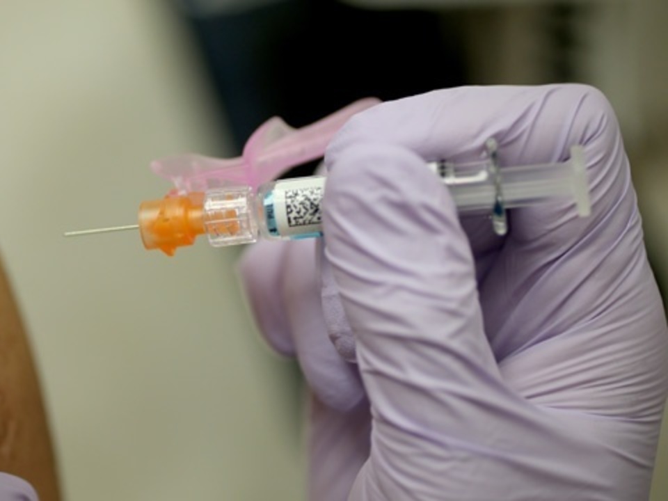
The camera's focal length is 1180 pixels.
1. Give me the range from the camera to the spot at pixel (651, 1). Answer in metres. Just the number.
0.270
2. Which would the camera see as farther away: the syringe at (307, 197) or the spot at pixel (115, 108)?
spot at pixel (115, 108)
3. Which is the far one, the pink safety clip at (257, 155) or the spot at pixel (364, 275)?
pink safety clip at (257, 155)
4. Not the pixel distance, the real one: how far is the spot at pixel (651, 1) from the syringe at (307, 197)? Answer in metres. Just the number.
0.130
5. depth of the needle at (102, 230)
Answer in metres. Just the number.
0.192
